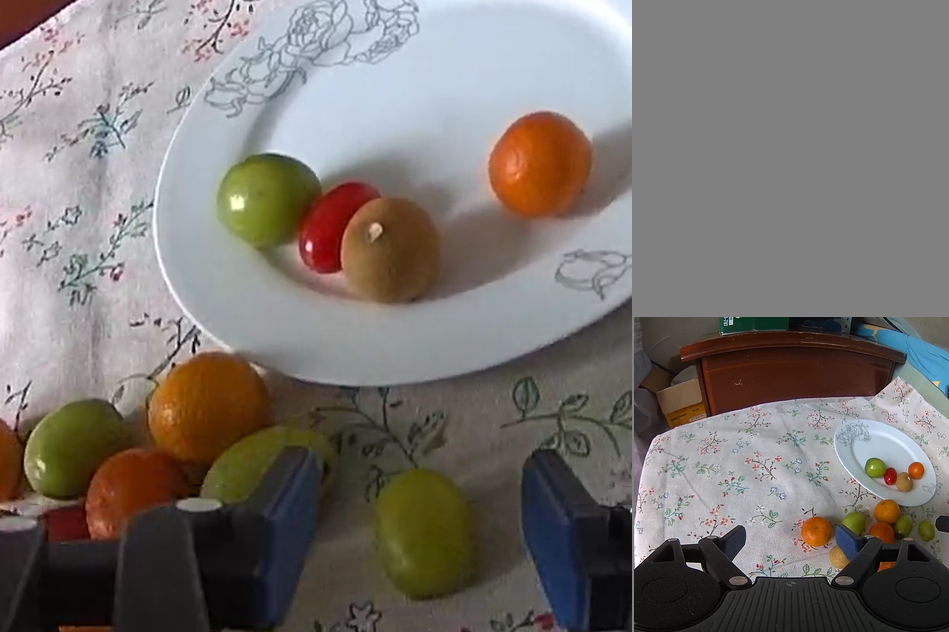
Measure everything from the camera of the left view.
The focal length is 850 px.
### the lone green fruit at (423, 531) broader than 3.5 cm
No.

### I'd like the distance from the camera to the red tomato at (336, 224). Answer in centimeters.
25

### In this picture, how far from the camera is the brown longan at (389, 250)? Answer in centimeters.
22

